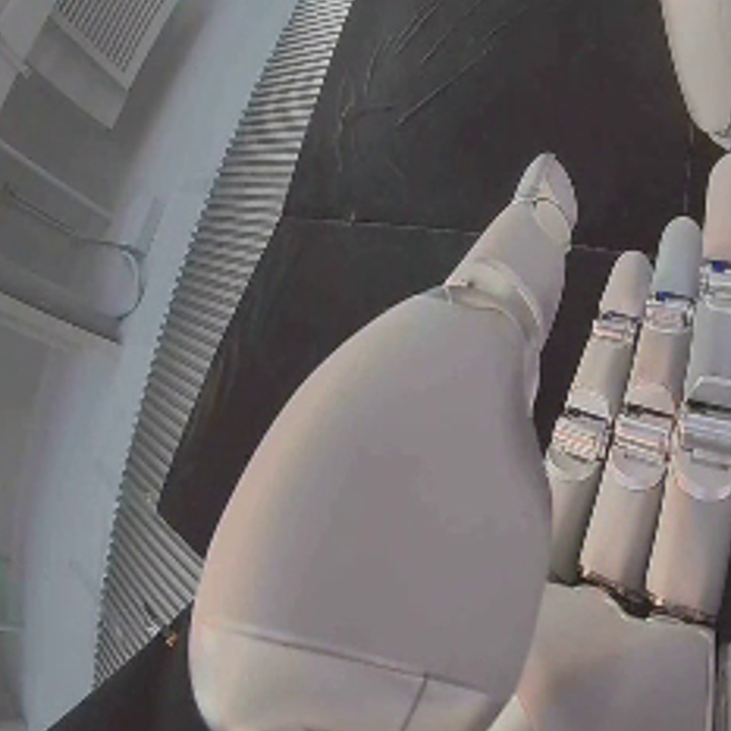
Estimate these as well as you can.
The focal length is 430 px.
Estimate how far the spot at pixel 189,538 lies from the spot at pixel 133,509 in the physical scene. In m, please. approx 0.49 m
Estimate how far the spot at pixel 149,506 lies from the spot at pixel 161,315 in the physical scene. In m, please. approx 0.51 m
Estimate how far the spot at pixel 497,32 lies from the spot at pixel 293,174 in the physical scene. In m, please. approx 0.65 m
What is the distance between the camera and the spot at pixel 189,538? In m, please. It's roughly 1.01 m from the lens.
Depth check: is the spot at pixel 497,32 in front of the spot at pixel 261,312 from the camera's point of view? Yes.
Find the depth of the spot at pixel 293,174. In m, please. Roughly 1.21 m.
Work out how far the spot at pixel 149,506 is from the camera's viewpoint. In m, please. Approximately 1.30 m.
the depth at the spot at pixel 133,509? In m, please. I'd say 1.35 m.
